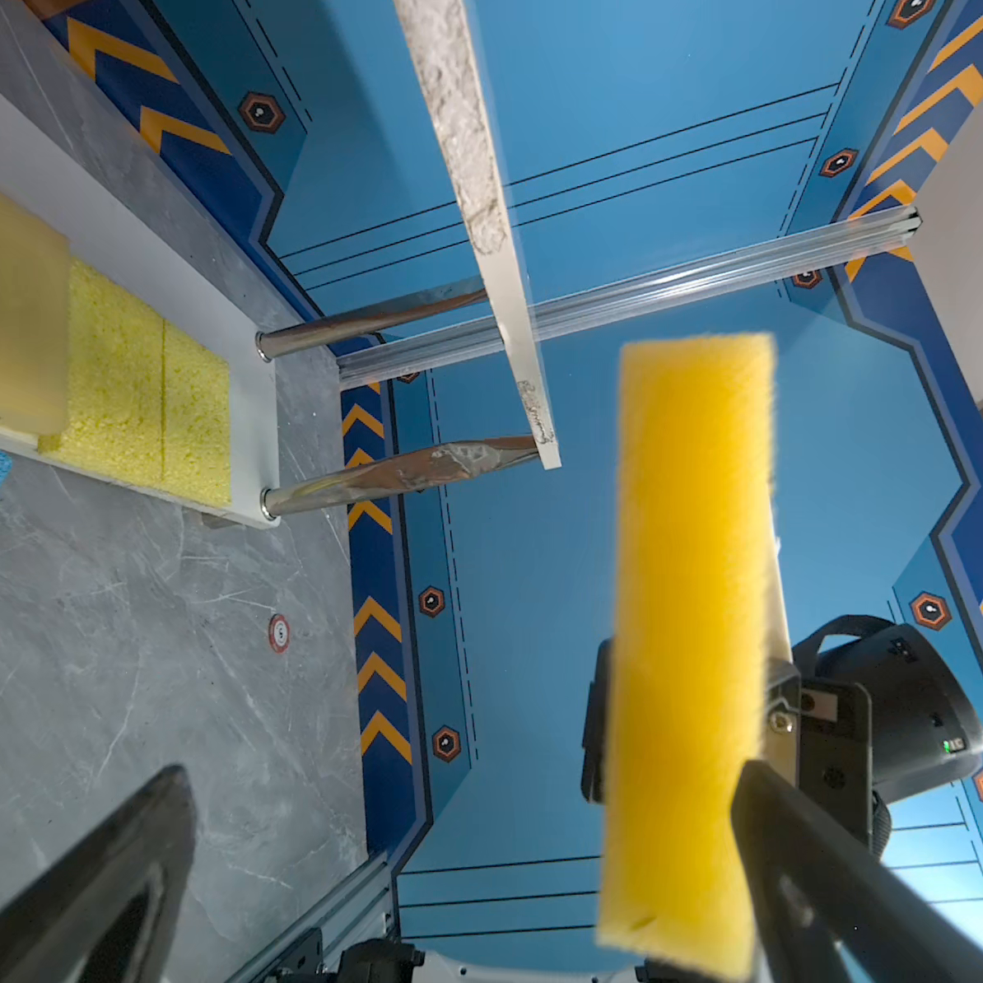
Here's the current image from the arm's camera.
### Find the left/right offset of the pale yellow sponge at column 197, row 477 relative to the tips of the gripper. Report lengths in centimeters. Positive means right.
-19.8

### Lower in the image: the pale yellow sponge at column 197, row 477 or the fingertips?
the fingertips

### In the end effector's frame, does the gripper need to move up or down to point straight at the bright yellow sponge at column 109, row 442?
down

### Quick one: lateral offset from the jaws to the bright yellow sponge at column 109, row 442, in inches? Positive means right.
-8.6

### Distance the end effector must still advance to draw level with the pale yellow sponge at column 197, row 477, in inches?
12.5

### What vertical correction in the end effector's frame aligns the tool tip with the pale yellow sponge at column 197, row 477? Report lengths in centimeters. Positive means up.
-9.9

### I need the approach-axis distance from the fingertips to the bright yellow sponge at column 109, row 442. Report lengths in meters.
0.260

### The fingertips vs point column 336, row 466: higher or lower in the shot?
lower

